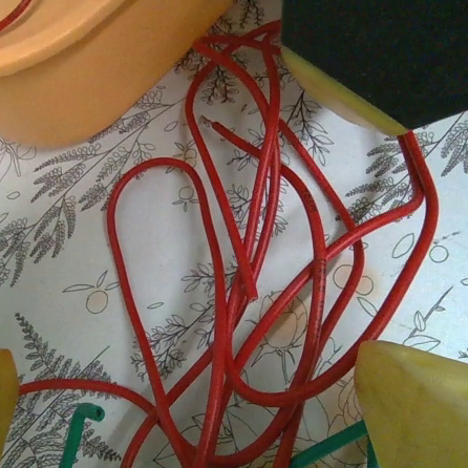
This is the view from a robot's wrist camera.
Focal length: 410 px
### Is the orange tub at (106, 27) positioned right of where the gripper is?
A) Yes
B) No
B)

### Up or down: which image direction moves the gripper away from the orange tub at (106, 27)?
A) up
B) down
B)

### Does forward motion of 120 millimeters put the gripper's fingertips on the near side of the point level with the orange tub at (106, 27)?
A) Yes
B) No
B)

